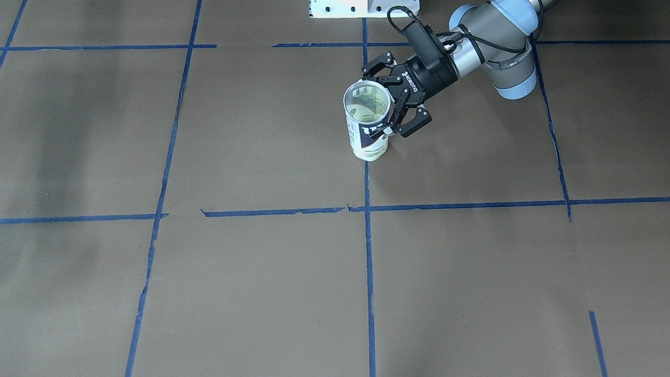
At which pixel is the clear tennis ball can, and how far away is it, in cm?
(365, 101), 75.2 cm
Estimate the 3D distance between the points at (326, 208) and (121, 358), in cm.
41.6
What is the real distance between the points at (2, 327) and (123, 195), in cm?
27.7
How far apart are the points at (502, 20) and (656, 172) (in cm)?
50.6
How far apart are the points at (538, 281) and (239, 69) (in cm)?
76.6
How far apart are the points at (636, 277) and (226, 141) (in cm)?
84.6
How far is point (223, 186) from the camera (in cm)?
84.0
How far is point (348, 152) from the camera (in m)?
0.88
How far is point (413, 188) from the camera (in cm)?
85.5
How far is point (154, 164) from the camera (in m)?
0.85
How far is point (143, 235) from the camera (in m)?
0.79
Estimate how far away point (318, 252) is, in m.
0.80
